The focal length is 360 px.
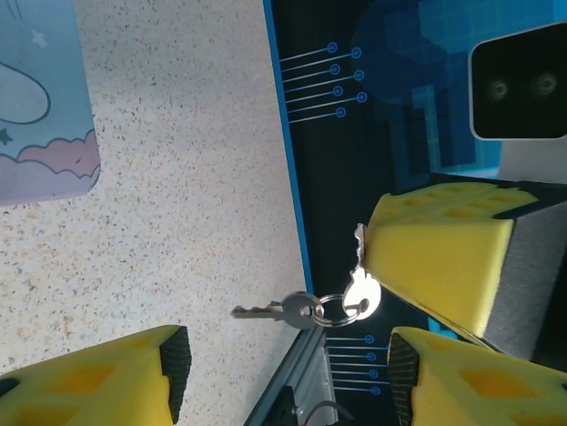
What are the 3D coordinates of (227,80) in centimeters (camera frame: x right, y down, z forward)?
(-6.8, -16.0, 42.7)

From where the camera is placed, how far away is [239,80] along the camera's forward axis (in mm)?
459

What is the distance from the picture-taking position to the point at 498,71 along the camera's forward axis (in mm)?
144

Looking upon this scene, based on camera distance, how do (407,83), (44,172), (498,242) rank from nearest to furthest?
1. (498,242)
2. (44,172)
3. (407,83)

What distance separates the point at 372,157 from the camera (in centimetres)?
62.1

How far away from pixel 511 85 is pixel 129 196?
9.56 inches

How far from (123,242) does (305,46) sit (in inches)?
20.14

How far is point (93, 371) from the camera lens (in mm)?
70

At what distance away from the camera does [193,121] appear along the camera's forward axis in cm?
35.1

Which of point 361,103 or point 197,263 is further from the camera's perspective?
point 361,103

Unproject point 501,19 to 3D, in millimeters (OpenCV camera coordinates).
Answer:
(324, -287, 523)

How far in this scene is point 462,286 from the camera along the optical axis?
0.099 meters

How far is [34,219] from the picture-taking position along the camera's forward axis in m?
0.195

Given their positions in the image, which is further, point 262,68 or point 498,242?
point 262,68

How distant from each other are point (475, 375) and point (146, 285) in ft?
0.817

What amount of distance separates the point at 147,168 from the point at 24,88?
0.163m

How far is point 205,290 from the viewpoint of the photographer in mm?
341

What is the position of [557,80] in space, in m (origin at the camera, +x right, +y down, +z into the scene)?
(0.101, -0.049, 0.130)

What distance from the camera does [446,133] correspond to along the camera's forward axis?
22.64 inches

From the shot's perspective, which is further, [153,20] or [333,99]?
[333,99]

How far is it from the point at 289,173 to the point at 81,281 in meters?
0.453

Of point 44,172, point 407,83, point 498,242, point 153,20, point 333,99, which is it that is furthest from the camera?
point 333,99

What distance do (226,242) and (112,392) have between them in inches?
12.99
